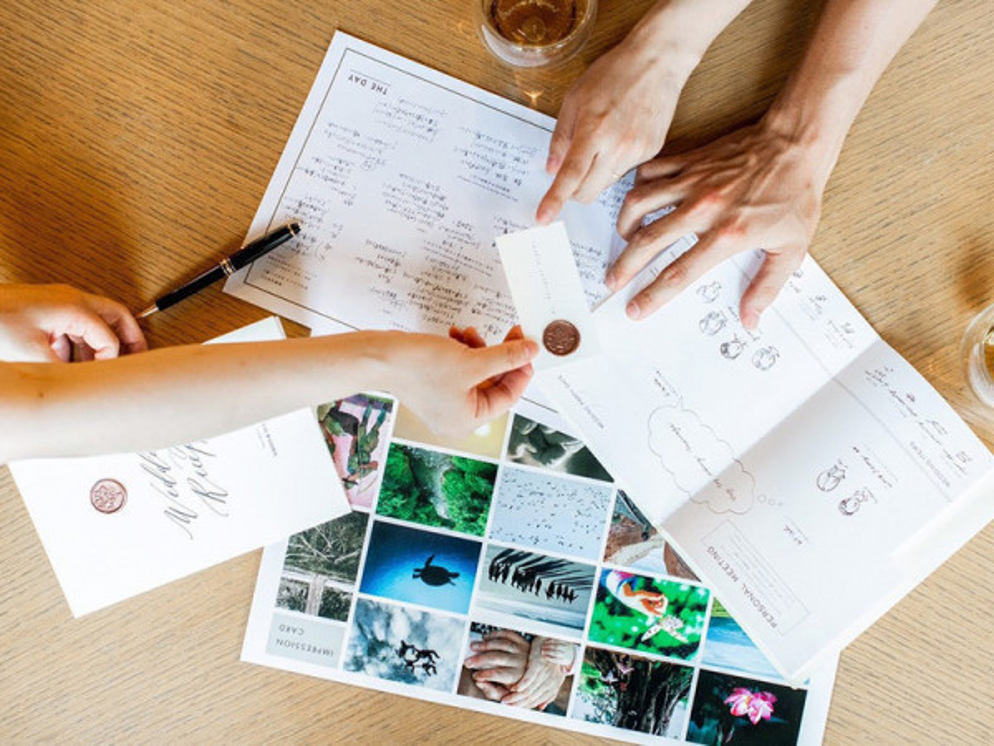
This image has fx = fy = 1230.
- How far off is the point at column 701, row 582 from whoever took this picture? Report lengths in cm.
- 92.2 cm.
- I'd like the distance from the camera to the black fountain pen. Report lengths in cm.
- 90.3 cm.
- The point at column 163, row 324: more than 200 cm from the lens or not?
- No.
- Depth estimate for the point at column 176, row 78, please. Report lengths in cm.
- 92.1 cm.
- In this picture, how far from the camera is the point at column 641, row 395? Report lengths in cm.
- 91.3 cm.
